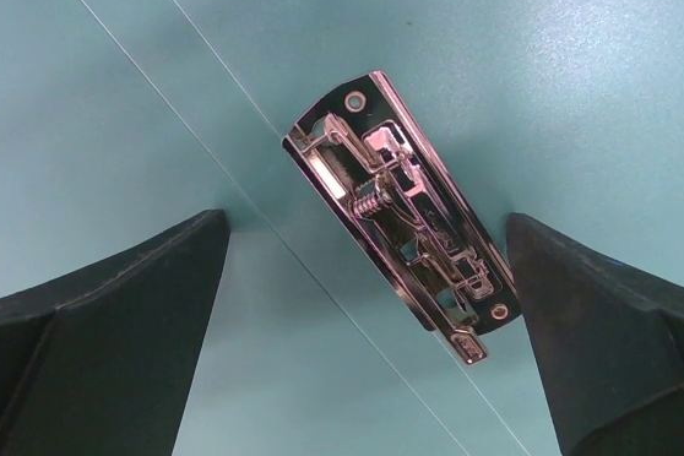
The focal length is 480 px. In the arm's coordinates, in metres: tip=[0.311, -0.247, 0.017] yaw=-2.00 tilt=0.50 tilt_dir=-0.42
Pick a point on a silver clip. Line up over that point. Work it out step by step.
Silver clip: pixel (358, 144)
Where the gripper would land: (364, 224)
Offset right in the picture ≈ -0.002 m
Offset up in the picture ≈ 0.026 m
Picture right, in the arm's axes = (cos(yaw), sin(yaw)) = (cos(-2.00), sin(-2.00)) = (-0.416, -0.909)
Picture up, in the arm's axes = (-sin(yaw), cos(yaw)) = (0.909, -0.416)
Move = offset right × picture right + offset up × picture up = -0.002 × (-0.416, -0.909) + 0.026 × (0.909, -0.416) = (0.024, -0.009) m
Target = tip + move = (0.311, -0.247) + (0.024, -0.009) = (0.335, -0.256) m
Distance to move = √(0.024² + (-0.009)²) = 0.026 m
Lined up already (within 0.02 m)? 0.026 ≥ 0.02, so no
